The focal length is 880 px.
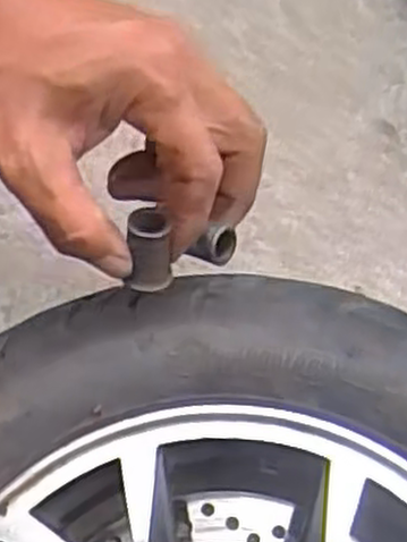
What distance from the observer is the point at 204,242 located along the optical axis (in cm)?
37.6

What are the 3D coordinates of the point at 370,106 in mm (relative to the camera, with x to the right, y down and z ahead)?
(99, -97, 540)

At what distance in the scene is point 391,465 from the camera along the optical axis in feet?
1.191

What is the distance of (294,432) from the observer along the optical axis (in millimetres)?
371

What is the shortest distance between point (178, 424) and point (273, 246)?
16.6 cm

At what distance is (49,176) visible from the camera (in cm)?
34.0

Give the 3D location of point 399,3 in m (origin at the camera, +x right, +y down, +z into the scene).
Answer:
(0.121, -0.162, 0.565)

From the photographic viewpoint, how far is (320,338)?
37.7 centimetres

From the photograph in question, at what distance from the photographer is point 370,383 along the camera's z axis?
14.56 inches

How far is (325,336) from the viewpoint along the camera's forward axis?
37.8 centimetres

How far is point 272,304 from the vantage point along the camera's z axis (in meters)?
0.389

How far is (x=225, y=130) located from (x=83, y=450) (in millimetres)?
145

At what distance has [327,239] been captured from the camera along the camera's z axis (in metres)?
0.510

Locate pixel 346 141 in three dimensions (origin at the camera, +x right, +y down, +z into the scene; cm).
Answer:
(8.4, -7.5, 53.2)
